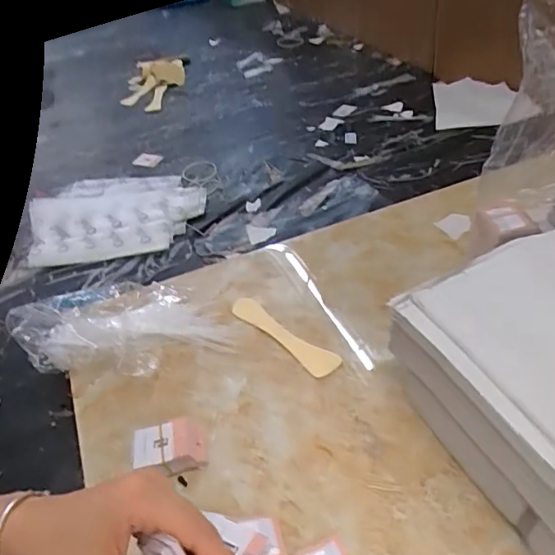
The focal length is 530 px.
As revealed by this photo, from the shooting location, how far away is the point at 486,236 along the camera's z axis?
0.555m

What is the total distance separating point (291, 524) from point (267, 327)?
22.8cm

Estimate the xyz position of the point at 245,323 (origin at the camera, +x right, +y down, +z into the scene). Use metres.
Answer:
(-0.037, 0.053, 0.607)

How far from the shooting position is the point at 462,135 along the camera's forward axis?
92.5 centimetres

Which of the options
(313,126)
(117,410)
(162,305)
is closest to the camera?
(117,410)

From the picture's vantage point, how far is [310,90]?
1.355m

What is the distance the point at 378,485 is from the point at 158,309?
11.61 inches

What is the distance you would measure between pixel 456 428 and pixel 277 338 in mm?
219

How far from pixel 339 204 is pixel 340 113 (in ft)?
1.343

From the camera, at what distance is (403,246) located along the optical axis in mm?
699

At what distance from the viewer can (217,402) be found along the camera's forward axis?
1.727 ft

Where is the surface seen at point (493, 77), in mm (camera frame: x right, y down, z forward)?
(428, -397, 1047)

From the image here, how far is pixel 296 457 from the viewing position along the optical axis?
1.538 feet

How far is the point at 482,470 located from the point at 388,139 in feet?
2.388

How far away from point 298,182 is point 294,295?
0.353 meters

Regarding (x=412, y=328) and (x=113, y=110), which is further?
(x=113, y=110)

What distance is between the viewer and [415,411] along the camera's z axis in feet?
1.621

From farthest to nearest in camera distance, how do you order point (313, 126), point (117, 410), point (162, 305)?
point (313, 126), point (162, 305), point (117, 410)

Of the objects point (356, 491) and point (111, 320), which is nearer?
point (356, 491)

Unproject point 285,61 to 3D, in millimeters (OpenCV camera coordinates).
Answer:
(25, -693, 1692)

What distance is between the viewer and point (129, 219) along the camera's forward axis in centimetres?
80.0

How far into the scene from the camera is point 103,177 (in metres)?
0.994

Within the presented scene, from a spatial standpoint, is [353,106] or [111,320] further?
[353,106]
